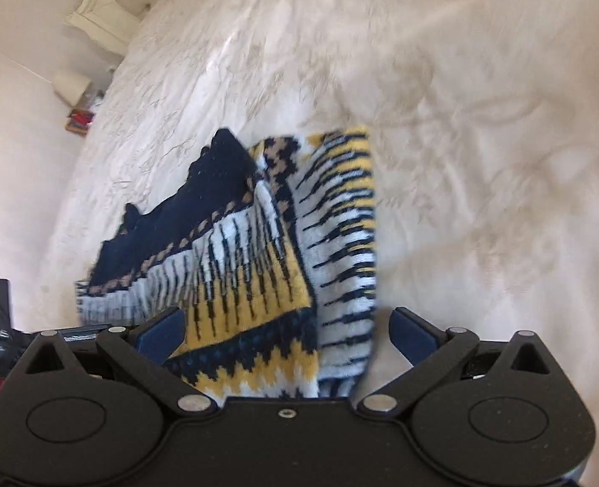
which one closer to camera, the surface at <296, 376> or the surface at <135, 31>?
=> The surface at <296, 376>.
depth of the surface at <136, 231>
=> ~33.9 centimetres.
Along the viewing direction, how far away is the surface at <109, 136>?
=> ~68.8 centimetres.
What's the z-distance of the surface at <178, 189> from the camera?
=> ~32.0 centimetres.
